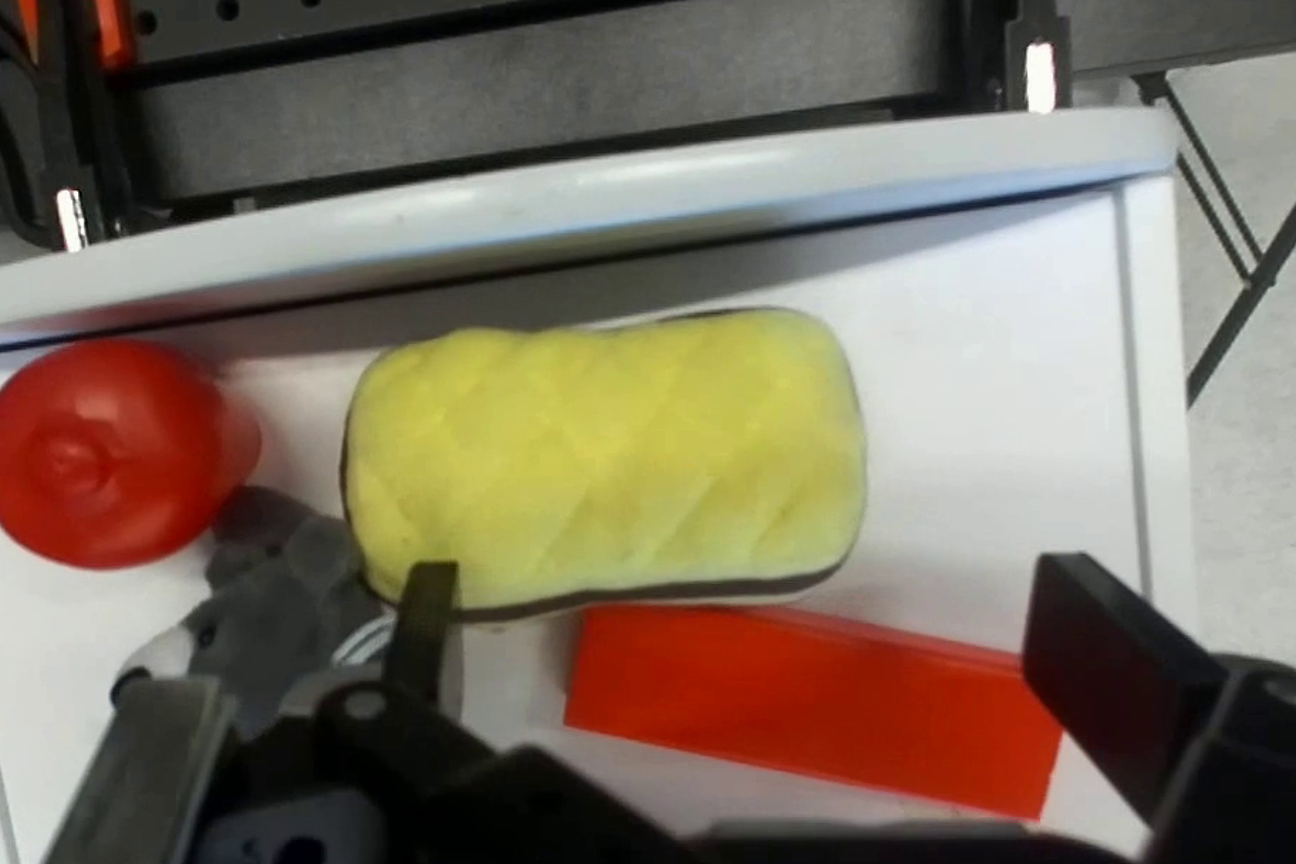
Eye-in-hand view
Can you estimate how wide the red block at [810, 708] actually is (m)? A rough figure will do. Probably around 0.03 m.
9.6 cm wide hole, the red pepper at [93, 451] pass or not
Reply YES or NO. YES
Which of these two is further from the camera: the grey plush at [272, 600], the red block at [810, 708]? The red block is further.
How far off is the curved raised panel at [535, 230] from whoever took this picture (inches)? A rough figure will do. Around 6 in.
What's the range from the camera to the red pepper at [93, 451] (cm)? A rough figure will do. 17 cm.
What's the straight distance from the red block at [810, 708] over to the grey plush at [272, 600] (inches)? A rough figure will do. 4 in or so.
